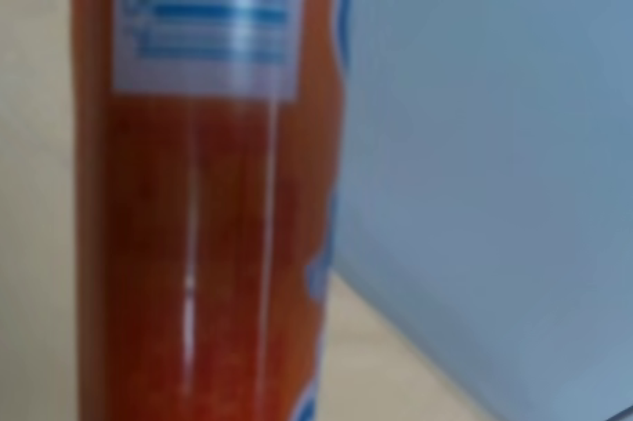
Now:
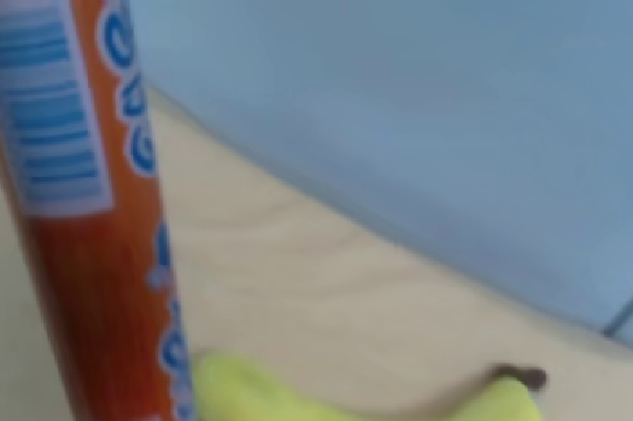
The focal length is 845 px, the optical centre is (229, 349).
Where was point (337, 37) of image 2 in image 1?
[376, 74]
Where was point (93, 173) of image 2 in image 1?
moved
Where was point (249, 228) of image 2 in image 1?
hidden
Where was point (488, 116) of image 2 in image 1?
[509, 203]
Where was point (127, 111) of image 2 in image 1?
moved
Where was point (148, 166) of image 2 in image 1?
moved
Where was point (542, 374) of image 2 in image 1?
out of view
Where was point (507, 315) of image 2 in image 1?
[462, 412]
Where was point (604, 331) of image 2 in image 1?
out of view
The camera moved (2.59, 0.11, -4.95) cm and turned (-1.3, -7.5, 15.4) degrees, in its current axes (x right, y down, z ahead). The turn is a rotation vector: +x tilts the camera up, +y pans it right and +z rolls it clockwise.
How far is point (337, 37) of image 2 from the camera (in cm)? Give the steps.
In image 1: (376, 74)
Lens distortion: small
With the camera's turn undone = (376, 74) rotated by (1.3, 7.5, -15.4) degrees = (409, 0)
Parallax in x = 409 - 337 = 72 px
Pixels from centre = 409 - 229 = 180 px
Depth = (focal length · move right - pixels from centre · move ahead) / parallax = (845 · 2.59 - 180 · (-4.95)) / 72 = (2188.55 - (-891)) / 72 = 3079.55 / 72 = 42.8 cm
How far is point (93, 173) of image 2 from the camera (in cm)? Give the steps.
In image 1: it moved, so can't triangulate
Depth by eye ≈ 13.8 cm
